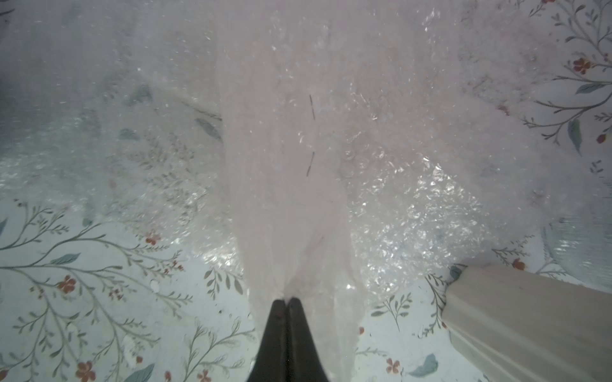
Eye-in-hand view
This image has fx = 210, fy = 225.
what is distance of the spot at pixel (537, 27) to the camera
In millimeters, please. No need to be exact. about 200 mm
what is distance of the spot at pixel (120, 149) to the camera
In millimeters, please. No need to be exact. about 211 mm
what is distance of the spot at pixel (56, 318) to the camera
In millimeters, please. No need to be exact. about 201 mm
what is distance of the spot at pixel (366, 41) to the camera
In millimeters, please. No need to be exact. about 208 mm
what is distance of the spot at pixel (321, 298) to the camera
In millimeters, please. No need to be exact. about 186 mm
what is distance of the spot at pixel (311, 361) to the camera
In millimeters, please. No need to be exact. about 61 mm
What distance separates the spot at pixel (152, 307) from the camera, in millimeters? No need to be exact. about 197 mm
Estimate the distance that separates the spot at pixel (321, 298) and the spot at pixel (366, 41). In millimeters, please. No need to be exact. about 230 mm
